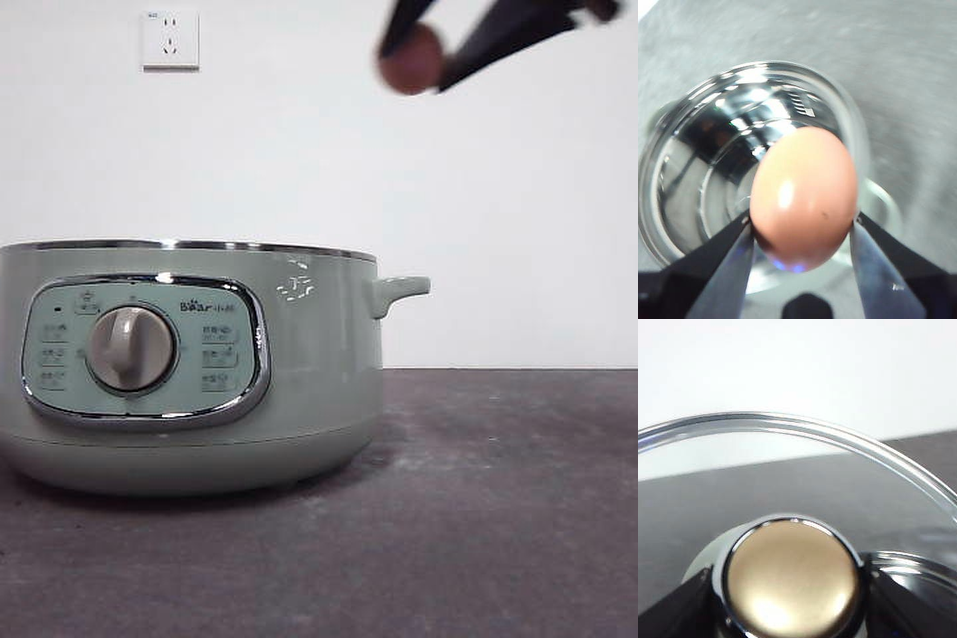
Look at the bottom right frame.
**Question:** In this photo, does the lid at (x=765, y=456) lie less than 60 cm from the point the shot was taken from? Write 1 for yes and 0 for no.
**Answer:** 0

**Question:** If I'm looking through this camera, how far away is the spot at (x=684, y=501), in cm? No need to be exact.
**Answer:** 75

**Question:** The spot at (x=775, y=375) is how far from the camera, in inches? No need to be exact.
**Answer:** 30

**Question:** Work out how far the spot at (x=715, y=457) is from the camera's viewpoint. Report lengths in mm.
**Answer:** 831

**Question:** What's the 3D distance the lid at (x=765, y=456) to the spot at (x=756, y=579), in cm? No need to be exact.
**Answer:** 76

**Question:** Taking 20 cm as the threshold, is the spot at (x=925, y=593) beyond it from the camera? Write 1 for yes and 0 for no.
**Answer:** 1

